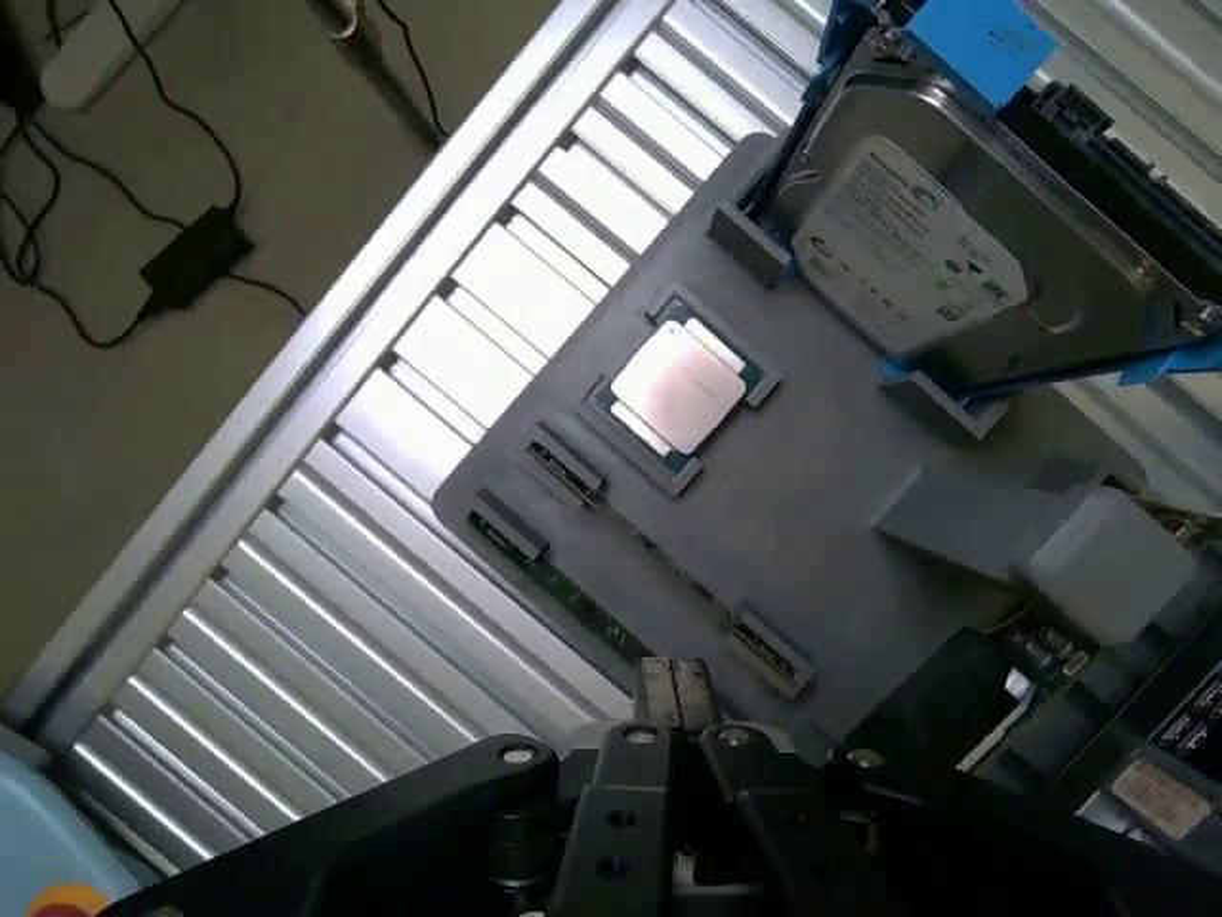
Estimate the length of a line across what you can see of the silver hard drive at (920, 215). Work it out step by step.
Real size ≈ 9.7 cm
Endpoints: (815, 123), (1089, 364)
Apparent size = sqrt((1089 - 815)^2 + (364 - 123)^2) = 365 px
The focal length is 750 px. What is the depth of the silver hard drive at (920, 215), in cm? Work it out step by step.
Depth = focal length * real size / apparent size = 750 * 9.7 / 365 = 19.9 cm
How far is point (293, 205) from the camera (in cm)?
117.4
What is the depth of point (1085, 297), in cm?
17.6
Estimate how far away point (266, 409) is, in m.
0.32
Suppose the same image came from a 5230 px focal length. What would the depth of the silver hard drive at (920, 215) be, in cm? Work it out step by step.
Depth = focal length * real size / apparent size = 5230 * 9.7 / 365 = 139.0 cm
